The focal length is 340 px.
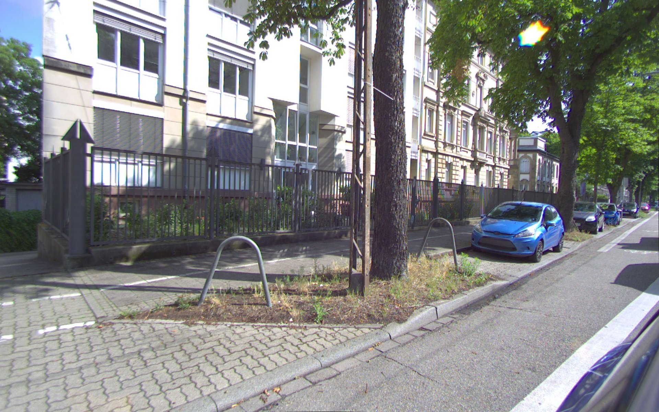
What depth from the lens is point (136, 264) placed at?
6.12m

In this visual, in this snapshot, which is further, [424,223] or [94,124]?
[424,223]

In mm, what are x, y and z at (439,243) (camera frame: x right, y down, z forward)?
(3365, 1160, 10017)

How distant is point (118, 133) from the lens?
11488mm

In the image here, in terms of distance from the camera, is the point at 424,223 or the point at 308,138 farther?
the point at 308,138

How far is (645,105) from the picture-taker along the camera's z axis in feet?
65.2

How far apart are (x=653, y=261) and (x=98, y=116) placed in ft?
53.8

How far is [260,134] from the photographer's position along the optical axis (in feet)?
50.1

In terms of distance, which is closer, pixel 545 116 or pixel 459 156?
pixel 545 116

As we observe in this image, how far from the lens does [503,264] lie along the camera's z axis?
8.04 meters

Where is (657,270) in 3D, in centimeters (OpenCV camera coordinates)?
(733, 144, 751)

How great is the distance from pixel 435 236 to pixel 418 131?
15.0 m

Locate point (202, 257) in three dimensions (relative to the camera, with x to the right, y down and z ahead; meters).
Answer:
(-2.48, 1.08, 6.89)

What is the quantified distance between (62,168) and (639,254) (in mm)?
17151

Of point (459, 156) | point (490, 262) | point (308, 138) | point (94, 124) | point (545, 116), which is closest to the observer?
point (490, 262)

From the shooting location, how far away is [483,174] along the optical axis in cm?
3321

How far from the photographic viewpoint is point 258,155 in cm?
1525

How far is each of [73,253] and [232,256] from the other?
2685mm

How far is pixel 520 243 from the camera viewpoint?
8.43 m

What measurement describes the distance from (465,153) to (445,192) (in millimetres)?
16660

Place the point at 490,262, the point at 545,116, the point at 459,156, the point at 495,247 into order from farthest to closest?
the point at 459,156, the point at 545,116, the point at 495,247, the point at 490,262

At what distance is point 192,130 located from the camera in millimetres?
13151

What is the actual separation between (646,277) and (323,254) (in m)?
6.46
